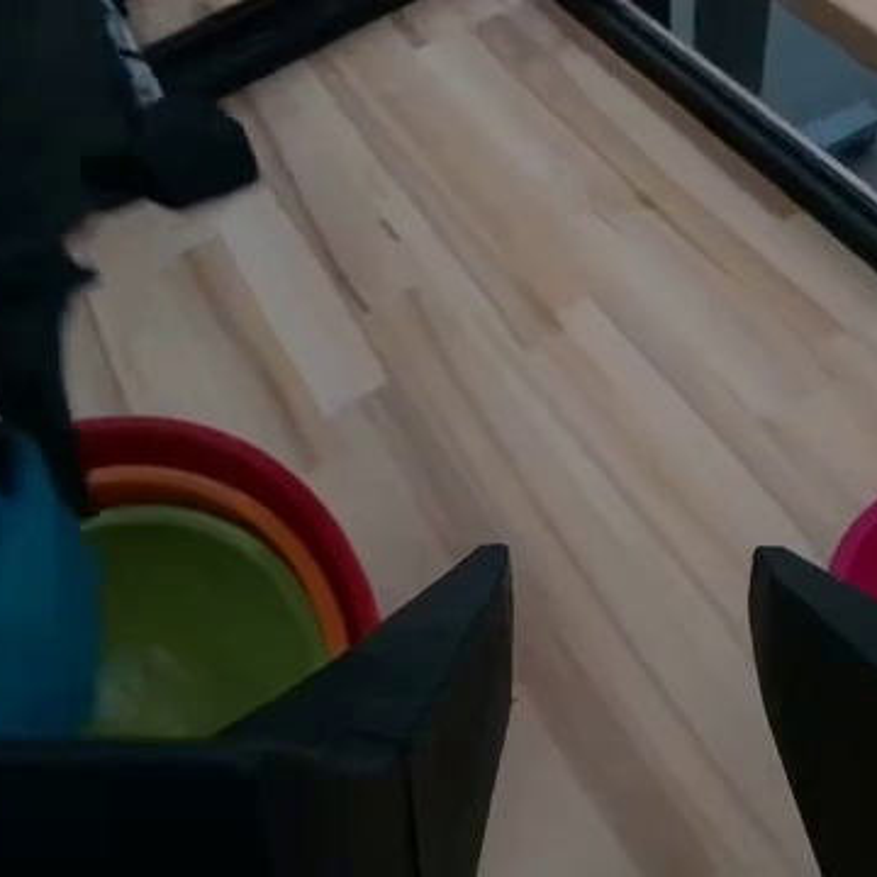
### What lateral and vertical jog brings the TCP onto the line toward the lime green bowl @ (215, 644)?
Left: 14.7 cm and down: 13.1 cm

### How far should the hand move laterally to line up with the orange bowl @ (123, 486)?
Left: 18.2 cm

### how far ahead of the gripper tips is the orange bowl @ (123, 486) along its axis
19.0 cm

